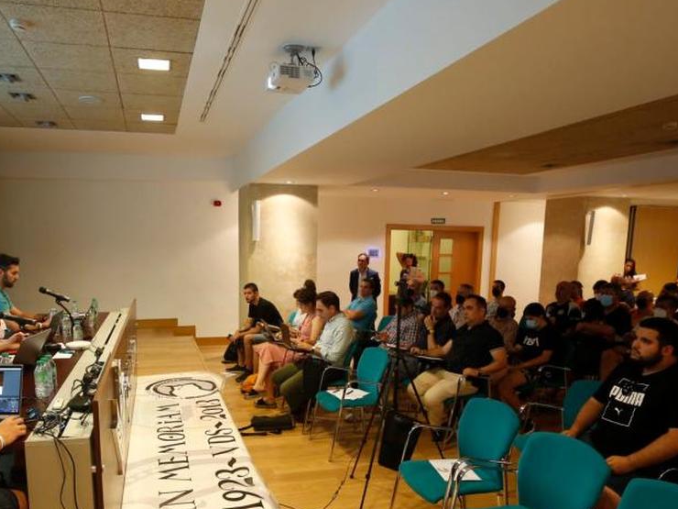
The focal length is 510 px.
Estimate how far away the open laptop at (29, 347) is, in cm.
327.3
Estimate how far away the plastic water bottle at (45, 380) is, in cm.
276.6
